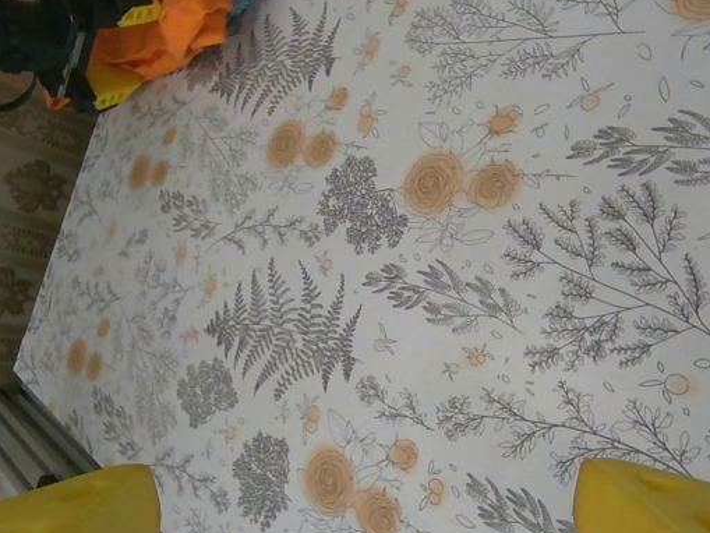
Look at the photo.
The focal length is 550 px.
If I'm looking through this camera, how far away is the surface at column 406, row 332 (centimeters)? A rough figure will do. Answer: 32cm.
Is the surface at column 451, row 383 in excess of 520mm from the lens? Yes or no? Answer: No.
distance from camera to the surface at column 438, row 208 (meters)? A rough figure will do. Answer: 0.33m.
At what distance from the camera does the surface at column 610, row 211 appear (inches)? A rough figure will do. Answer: 10in.
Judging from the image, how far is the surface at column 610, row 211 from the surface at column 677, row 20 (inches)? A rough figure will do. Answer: 4in.
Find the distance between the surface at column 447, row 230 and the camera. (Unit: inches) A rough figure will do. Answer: 13in.
